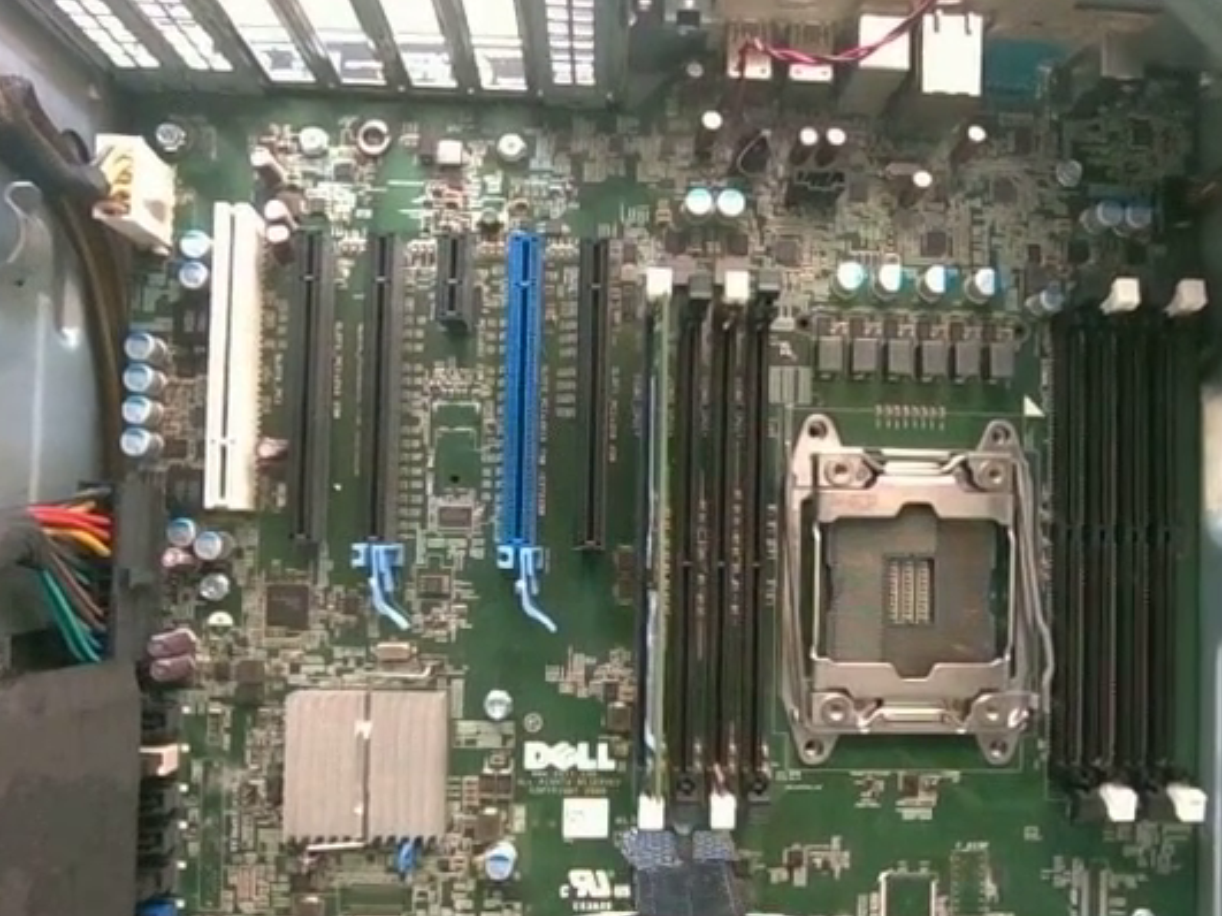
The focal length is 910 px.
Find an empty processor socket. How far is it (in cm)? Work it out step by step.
Position in the image: (907, 578)
Edges: (909, 449), (909, 733)
Size in the image = 733 - 449 = 284 px
True size ≈ 8.4 cm
Depth = focal length · true size / size in the image = 910 · 8.4 / 284 = 26.9 cm
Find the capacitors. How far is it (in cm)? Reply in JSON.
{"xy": [726, 201], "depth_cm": 26.6}
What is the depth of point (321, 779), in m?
0.25
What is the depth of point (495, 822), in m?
0.27
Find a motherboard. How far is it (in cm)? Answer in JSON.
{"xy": [456, 454], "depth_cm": 26.8}
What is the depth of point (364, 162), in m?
0.27
